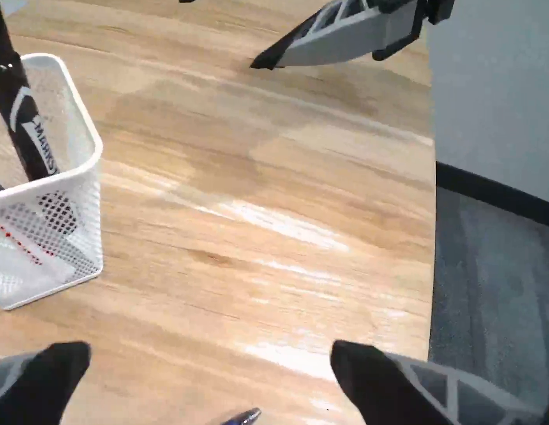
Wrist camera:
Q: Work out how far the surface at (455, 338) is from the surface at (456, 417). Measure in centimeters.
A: 124.7 cm.
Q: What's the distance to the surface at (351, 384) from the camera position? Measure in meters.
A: 0.104 m.
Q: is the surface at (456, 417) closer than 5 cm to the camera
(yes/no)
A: No.
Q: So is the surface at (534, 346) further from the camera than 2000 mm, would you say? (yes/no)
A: No.
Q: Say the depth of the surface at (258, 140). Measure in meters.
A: 0.343 m.
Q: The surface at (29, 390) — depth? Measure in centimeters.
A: 7.3 cm.
